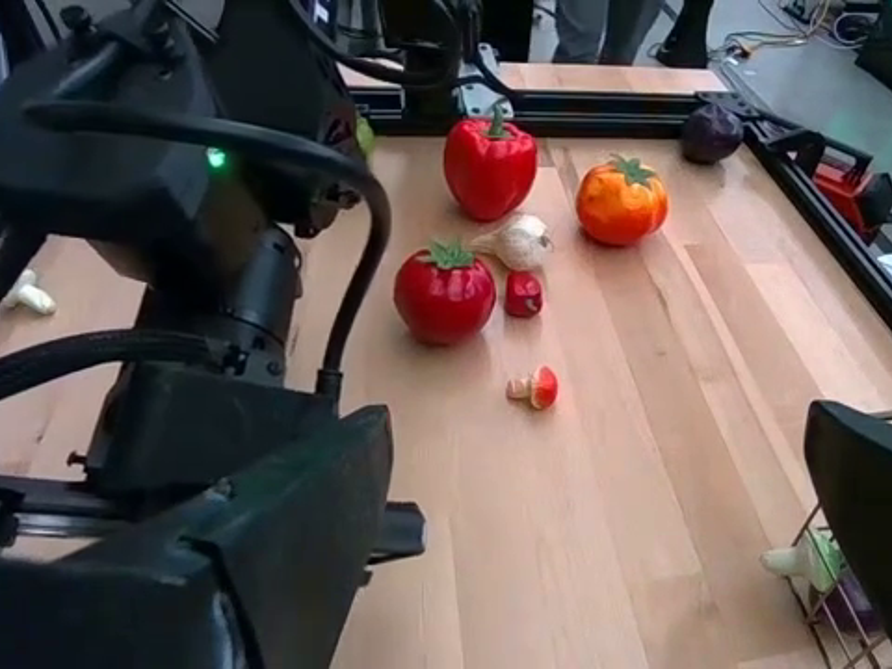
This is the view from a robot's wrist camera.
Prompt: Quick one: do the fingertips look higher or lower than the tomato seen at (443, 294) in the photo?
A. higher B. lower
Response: B.

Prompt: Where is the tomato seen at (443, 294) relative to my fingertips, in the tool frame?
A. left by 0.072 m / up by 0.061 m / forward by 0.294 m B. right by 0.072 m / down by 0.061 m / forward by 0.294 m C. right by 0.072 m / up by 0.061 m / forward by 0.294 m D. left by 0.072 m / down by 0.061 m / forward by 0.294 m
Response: D.

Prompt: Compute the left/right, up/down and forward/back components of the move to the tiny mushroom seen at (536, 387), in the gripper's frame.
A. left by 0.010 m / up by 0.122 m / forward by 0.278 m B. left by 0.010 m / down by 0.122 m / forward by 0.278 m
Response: B.

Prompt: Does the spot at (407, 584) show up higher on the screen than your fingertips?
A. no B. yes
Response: A.

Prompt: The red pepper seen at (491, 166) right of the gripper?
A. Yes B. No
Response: B.

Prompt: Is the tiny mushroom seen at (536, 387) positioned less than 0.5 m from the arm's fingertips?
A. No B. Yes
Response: B.

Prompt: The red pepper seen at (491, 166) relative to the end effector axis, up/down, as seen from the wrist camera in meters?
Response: up by 0.009 m

